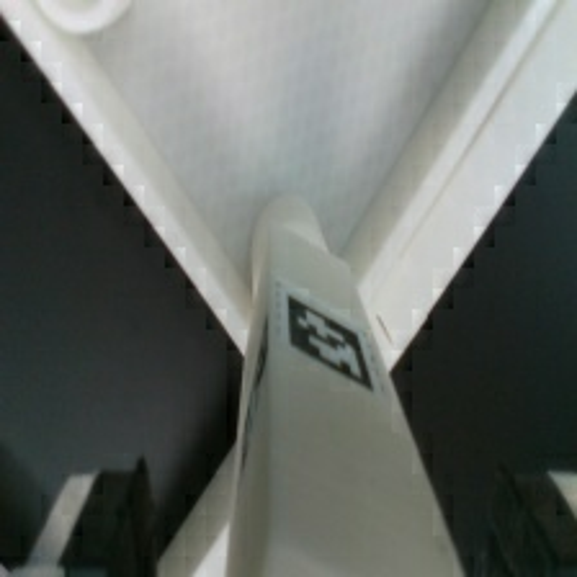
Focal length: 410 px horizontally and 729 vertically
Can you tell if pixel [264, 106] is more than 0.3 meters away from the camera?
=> no
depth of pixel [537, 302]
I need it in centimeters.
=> 22 centimeters
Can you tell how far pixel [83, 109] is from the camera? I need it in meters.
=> 0.14 meters
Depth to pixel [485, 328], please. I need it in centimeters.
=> 22 centimeters
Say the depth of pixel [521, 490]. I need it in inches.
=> 3 inches
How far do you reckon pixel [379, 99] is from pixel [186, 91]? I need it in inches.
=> 3 inches
